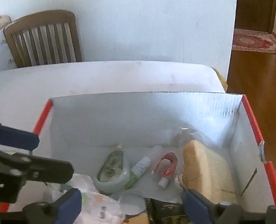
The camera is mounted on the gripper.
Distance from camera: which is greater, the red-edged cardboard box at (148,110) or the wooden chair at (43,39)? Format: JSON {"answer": "wooden chair"}
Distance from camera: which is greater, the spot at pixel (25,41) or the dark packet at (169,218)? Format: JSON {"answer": "spot at pixel (25,41)"}
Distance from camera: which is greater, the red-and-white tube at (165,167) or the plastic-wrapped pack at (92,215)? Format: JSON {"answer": "red-and-white tube"}
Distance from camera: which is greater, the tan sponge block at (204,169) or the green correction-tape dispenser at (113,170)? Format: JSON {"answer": "green correction-tape dispenser"}
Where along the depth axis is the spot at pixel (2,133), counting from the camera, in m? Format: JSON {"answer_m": 0.182}
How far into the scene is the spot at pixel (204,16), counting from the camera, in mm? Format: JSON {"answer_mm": 1112}
